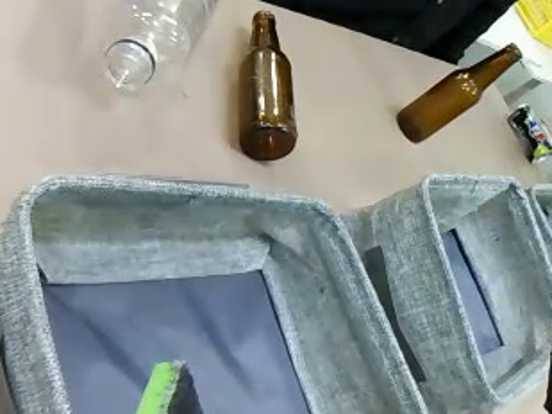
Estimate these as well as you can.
Tell me the distance from the viewpoint to the point at (267, 293). Roughly is fine. Answer: 530 millimeters
Could you estimate how far the point at (88, 49) is from the camera? Roughly is fine. Answer: 537 millimeters
What's the camera's distance to the point at (510, 236)? Roughly is fine. Answer: 775 millimeters
I need to know if the point at (6, 309) is closer than 200 millimeters to the camera. Return a boolean. Answer: False
distance from camera to the point at (0, 97)? Roughly is fine. Answer: 450 millimeters
If I'm looking through this camera, how far away is the point at (142, 198)? Roughly is fine. Answer: 406 millimeters
Camera-to-point at (233, 320) range? Roughly is fine. Answer: 491 millimeters
